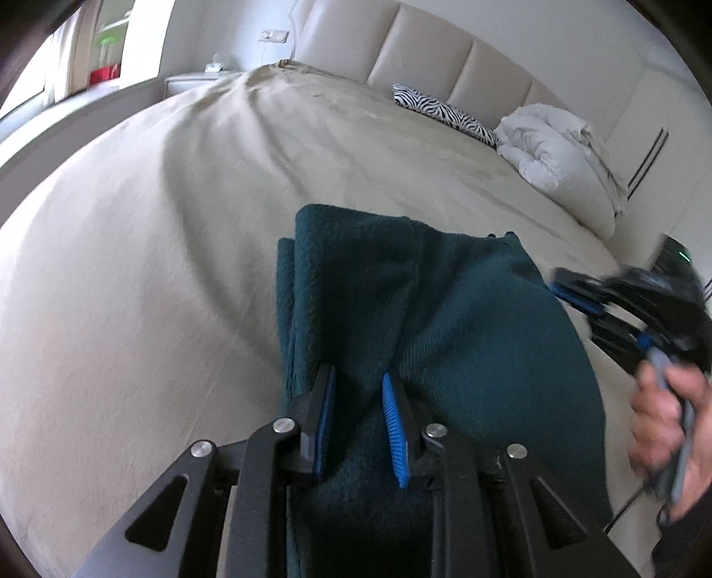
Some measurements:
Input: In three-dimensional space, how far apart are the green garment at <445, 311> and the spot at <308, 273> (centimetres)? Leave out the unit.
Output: 7.5
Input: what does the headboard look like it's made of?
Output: It looks like padded, upholstered material, possibly leather or faux leather.
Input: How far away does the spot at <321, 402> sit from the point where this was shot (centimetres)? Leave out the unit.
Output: 9.0
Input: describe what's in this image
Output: A gripper with blue-lined jaws is at a dark green piece of fabric over a beige-covered bed, with a hand holding another gripper at the right and a padded headboard, a zebra-print pillow and white bedding behind.
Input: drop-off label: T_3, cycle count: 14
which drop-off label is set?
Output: The drop-off label is T_3.
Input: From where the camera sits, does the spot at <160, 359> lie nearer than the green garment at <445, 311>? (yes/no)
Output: Yes.
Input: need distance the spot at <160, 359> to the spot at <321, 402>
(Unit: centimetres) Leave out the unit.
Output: 8.8
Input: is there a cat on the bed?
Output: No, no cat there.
